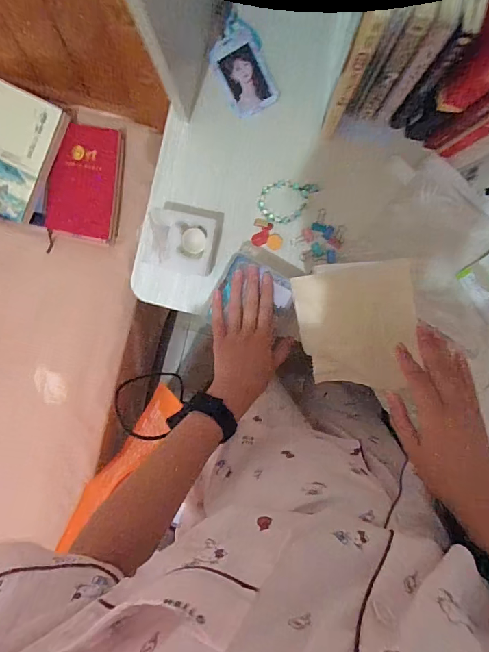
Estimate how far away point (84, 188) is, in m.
0.799
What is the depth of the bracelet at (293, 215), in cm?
58.5
